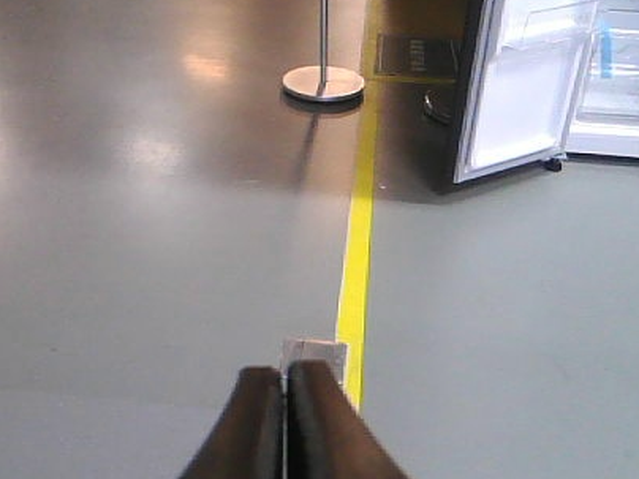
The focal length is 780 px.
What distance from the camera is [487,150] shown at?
77.33 inches

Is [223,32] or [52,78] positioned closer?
[52,78]

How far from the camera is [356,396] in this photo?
4.533 ft

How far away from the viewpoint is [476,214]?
1921mm

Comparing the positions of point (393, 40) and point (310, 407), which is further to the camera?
point (393, 40)

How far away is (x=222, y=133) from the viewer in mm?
2267

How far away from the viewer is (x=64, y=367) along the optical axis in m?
1.410

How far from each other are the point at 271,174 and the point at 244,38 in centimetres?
111.5

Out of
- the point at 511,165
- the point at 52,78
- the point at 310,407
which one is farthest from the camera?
the point at 52,78

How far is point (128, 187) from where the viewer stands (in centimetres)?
198.0

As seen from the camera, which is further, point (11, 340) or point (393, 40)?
point (393, 40)

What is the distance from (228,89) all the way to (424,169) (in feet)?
2.611

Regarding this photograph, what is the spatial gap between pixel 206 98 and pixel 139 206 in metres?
0.695

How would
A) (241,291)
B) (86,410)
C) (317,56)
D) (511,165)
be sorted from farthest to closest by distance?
(317,56)
(511,165)
(241,291)
(86,410)

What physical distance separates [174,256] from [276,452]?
165.8cm

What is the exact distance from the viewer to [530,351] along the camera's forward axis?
4.942 ft

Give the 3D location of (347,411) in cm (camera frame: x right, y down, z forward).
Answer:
(0.3, 2.2, 10.0)

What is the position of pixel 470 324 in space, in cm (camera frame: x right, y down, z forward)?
(29.6, 16.8, 156.4)

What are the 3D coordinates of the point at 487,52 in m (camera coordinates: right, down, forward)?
(0.376, -0.419, 1.769)

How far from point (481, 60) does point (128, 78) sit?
1.310m

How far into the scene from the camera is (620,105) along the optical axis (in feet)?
7.090

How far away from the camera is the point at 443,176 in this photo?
199.4 centimetres

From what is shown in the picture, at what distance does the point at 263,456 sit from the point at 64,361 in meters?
1.425
